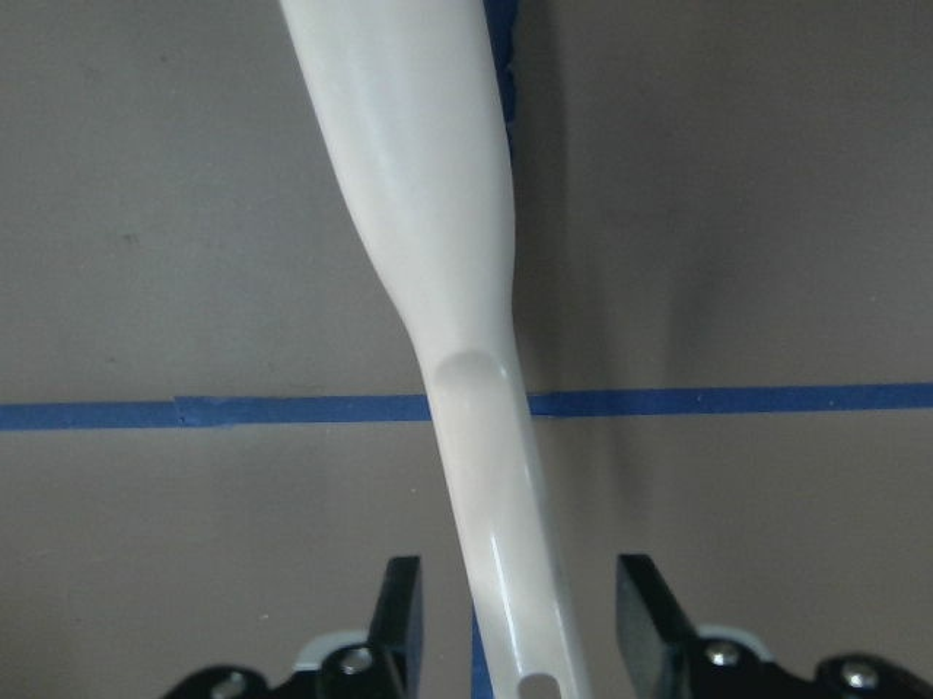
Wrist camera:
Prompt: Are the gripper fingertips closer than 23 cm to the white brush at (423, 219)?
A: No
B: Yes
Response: B: Yes

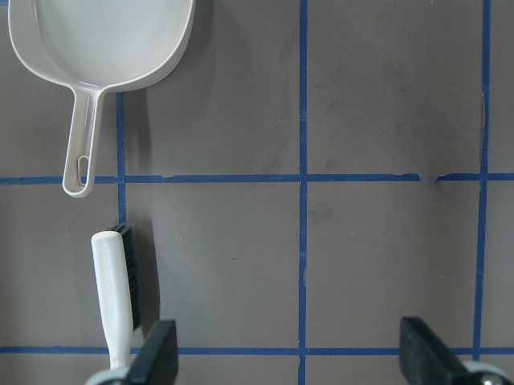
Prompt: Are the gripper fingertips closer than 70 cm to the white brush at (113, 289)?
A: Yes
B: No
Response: A: Yes

